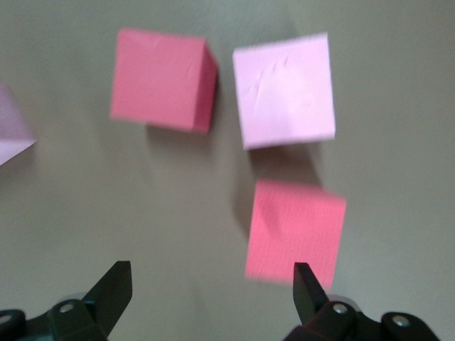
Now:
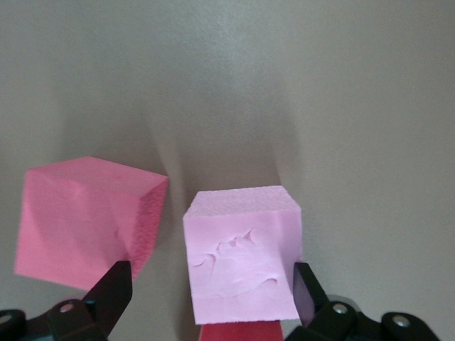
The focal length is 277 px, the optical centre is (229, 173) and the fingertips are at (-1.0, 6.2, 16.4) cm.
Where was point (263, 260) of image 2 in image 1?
[298, 83]
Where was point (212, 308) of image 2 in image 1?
[259, 129]
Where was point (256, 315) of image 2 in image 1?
[294, 133]
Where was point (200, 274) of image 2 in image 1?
[247, 99]
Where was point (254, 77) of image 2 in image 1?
out of view
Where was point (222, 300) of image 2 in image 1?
[266, 121]
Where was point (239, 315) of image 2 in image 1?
[280, 134]
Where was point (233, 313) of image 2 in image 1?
[275, 132]
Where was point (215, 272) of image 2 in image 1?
[260, 96]
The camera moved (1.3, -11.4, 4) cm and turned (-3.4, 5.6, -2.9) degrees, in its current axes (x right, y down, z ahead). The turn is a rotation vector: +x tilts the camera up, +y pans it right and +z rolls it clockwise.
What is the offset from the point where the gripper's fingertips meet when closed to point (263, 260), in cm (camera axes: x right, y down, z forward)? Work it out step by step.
Match in image 1: (298, 83)
Lens distortion: small
Without the rotation = (298, 83) rotated by (3.4, -5.6, 2.9) degrees = (276, 69)
Parallax in y = 69 − 260 = -191 px
Pixels from centre = 69 − 173 = -104 px
Depth = (focal length × move down − pixels from centre × move ahead) ÷ parallax = (277 × (-11.4) − (-104) × 4) ÷ (-191) = (-3157.8 − (-416)) ÷ (-191) = -2741.8 ÷ (-191) = 14.4 cm
Right of the camera = (x − centre x) × depth ÷ focal length = (263 − 229) × 14.4 ÷ 277 = 1.8 cm
Down from the camera = (y − centre y) × depth ÷ focal length = (260 − 173) × 14.4 ÷ 277 = 4.5 cm
From the fingertips = (right, down, depth) − fingertips = (1.8, 4.5, 14.4) − (-1.0, 6.2, 16.4) = (2.8, -1.7, -2.0) cm
Is that point where the fingertips would close? no
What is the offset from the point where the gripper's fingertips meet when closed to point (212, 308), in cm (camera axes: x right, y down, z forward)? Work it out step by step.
Match in image 1: (259, 129)
Lens distortion: small
Without the rotation = (259, 129) rotated by (3.4, -5.6, 2.9) degrees = (235, 113)
Parallax in y = 113 − 308 = -195 px
Pixels from centre = 113 − 173 = -60 px
Depth = (focal length × move down − pixels from centre × move ahead) ÷ parallax = (277 × (-11.4) − (-60) × 4) ÷ (-195) = (-3157.8 − (-240)) ÷ (-195) = -2917.8 ÷ (-195) = 15.0 cm
Right of the camera = (x − centre x) × depth ÷ focal length = (212 − 229) × 15.0 ÷ 277 = -0.9 cm
Down from the camera = (y − centre y) × depth ÷ focal length = (308 − 173) × 15.0 ÷ 277 = 7.3 cm
From the fingertips = (right, down, depth) − fingertips = (-0.9, 7.3, 15.0) − (-1.0, 6.2, 16.4) = (0.1, 1.1, -1.4) cm
Is that point where the fingertips would close? maybe
